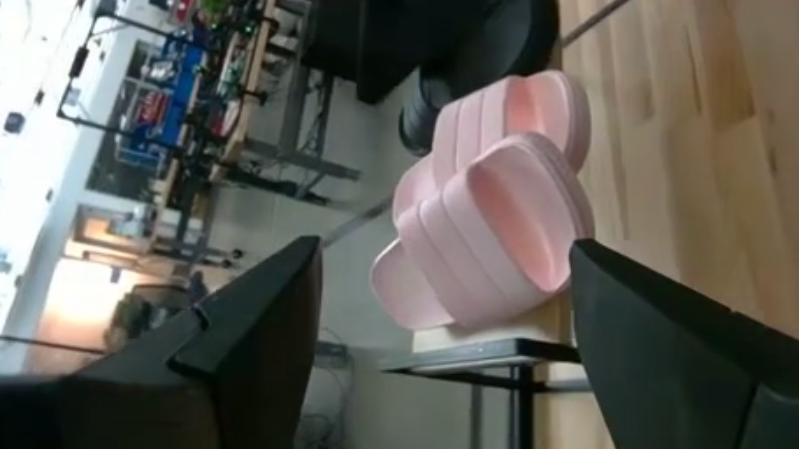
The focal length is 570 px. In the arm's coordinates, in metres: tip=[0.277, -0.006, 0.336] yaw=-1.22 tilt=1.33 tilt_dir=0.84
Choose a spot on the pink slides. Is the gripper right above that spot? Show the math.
Pink slides: at (496, 199)
Where the gripper would land: right of the picture
Offset right in the picture ~ -0.161 m
Offset up in the picture ~ 0.168 m
Picture right, in the arm's axes = (cos(yaw), sin(yaw)) = (cos(-1.22), sin(-1.22)) = (0.344, -0.939)
Picture up, in the arm's axes = (-sin(yaw), cos(yaw)) = (0.939, 0.344)
Move = offset right * picture right + offset up * picture up = -0.161 * (0.344, -0.939) + 0.168 * (0.939, 0.344) = (0.102, 0.209) m
Target = tip + move = (0.277, -0.006) + (0.102, 0.209) = (0.379, 0.203) m
Length of the move = sqrt(0.102**2 + 0.209**2) = 0.233 m
Lined up (within 0.02 m)? 0.233 >= 0.02, so no
